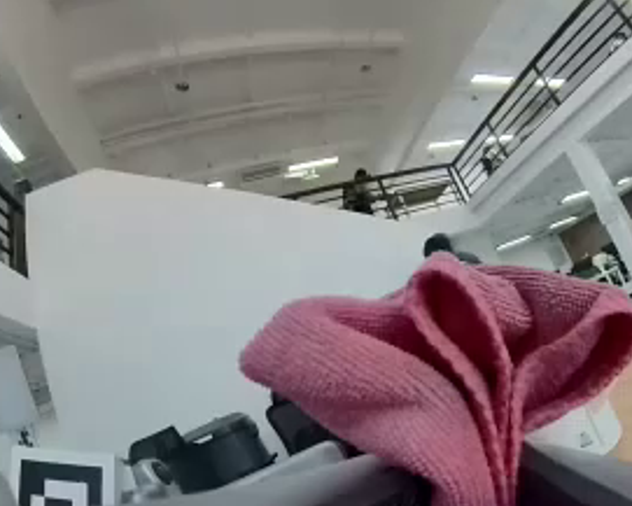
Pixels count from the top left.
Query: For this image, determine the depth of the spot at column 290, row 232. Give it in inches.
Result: 147.6 inches
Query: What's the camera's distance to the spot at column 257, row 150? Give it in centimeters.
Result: 843.8 centimeters
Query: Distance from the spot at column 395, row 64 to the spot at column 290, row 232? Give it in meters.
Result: 5.350 meters
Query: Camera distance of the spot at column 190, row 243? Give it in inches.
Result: 140.9 inches
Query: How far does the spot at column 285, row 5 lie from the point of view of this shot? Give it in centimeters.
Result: 551.4 centimeters
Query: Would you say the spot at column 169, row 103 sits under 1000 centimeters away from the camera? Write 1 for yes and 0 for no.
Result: 1
